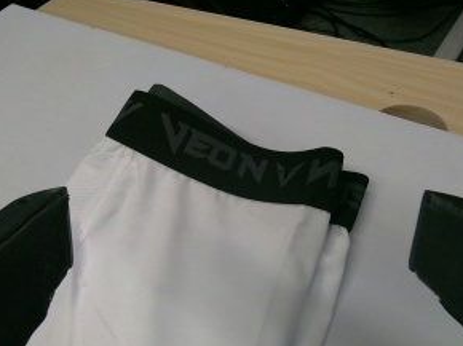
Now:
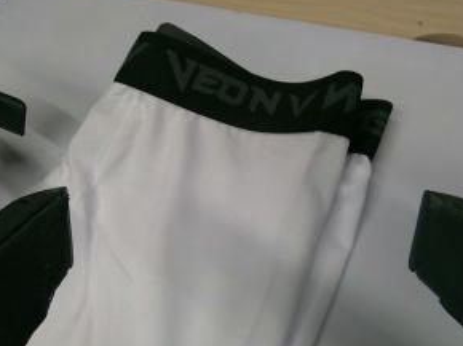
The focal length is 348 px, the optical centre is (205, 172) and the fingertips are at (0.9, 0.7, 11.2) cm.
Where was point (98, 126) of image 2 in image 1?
[88, 180]
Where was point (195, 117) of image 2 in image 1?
[186, 179]
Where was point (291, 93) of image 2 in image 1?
[277, 162]
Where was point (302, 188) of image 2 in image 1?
[287, 259]
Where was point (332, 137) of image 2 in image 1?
[316, 212]
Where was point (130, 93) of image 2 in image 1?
[122, 150]
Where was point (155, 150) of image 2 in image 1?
[145, 209]
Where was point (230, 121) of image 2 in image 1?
[220, 186]
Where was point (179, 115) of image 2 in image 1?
[170, 177]
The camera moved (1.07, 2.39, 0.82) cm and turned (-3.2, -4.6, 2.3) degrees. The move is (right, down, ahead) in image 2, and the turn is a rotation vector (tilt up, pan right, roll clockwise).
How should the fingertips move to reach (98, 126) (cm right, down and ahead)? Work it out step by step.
Same point in image 1: (88, 180)
Lens distortion: small
Without the rotation = (88, 180) rotated by (3.2, 4.6, -2.3) degrees = (118, 165)
Disparity in y = 165 - 126 = 39 px
Pixels from centre = 165 - 172 = -7 px
Depth = (focal length · move down - pixels from centre · move ahead) / disparity = (348 · 2.39 - (-7) · 0.82) / 39 = (831.72 - (-5.74)) / 39 = 837.46 / 39 = 21.5 cm
Right of the camera = (x - centre x) · depth / focal length = (98 - 205) · 21.5 / 348 = -6.6 cm
Down from the camera = (y - centre y) · depth / focal length = (126 - 172) · 21.5 / 348 = -2.8 cm
Offset = (right, down, depth) - fingertips = (-6.6, -2.8, 21.5) - (0.9, 0.7, 11.2) = (-7.5, -3.5, 10.3) cm
Is that point where the fingertips would close? no
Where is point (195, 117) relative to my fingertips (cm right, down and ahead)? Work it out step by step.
Same point in image 1: (186, 179)
Lens distortion: small
Without the rotation = (186, 179) rotated by (3.2, 4.6, -2.3) degrees = (214, 160)
Disparity in y = 160 - 117 = 43 px
Pixels from centre = 160 - 172 = -12 px
Depth = (focal length · move down - pixels from centre · move ahead) / disparity = (348 · 2.39 - (-12) · 0.82) / 43 = (831.72 - (-9.84)) / 43 = 841.56 / 43 = 19.6 cm
Right of the camera = (x - centre x) · depth / focal length = (195 - 205) · 19.6 / 348 = -0.6 cm
Down from the camera = (y - centre y) · depth / focal length = (117 - 172) · 19.6 / 348 = -3.1 cm
Offset = (right, down, depth) - fingertips = (-0.6, -3.1, 19.6) - (0.9, 0.7, 11.2) = (-1.5, -3.8, 8.4) cm
Is that point where the fingertips would close? no
